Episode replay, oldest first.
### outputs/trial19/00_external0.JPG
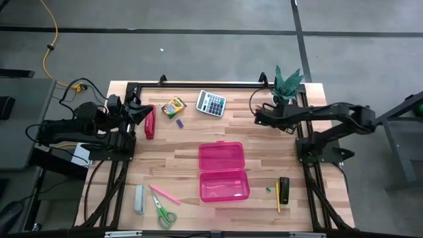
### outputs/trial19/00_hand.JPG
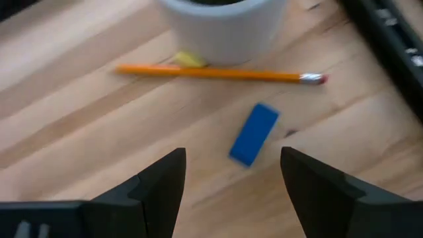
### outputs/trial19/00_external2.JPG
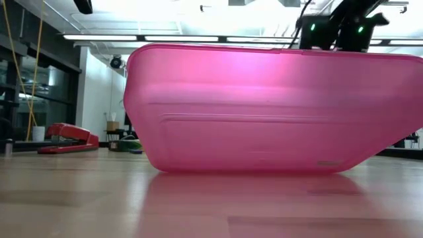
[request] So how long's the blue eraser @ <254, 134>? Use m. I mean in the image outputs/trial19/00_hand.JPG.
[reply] 0.050m.
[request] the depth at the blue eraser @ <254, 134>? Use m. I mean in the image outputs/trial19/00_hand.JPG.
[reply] 0.168m.
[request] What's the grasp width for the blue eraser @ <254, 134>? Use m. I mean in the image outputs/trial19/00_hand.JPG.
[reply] 0.019m.
